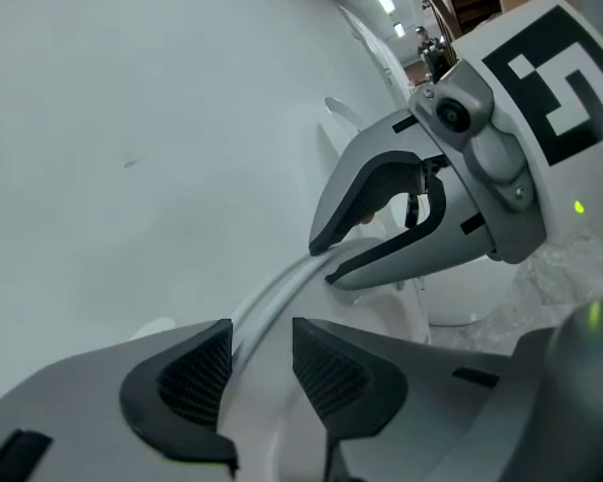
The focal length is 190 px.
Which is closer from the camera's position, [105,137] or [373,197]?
[373,197]

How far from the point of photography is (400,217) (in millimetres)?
659

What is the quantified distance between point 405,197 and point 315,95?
56.2cm

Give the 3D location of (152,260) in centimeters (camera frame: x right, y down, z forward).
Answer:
(-25.9, 4.0, 26.7)

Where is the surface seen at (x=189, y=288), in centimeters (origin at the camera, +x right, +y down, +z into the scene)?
(-20.8, 9.5, 31.4)

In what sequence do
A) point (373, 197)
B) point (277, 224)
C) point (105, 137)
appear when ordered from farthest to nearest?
point (277, 224), point (105, 137), point (373, 197)

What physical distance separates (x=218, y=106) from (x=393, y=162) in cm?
45.8

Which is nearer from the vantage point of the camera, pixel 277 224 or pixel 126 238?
pixel 126 238

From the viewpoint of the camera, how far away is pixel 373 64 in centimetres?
163.5

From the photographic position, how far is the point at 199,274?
33.0 cm

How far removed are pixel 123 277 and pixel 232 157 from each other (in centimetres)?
33.8

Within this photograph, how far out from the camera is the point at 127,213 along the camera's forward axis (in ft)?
0.776

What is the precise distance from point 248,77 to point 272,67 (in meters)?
0.149

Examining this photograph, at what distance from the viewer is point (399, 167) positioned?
0.367 feet

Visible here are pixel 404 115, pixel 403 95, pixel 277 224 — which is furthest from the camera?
pixel 403 95

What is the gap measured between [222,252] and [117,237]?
20.2 centimetres

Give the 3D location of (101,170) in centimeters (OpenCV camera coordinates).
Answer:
(-33.8, -11.9, 19.8)

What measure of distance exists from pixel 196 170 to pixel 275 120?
313mm

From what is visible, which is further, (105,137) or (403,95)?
(403,95)

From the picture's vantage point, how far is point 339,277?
13.5 cm

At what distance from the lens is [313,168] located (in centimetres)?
60.4

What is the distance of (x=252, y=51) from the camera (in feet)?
1.440

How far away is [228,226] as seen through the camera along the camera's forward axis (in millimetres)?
381
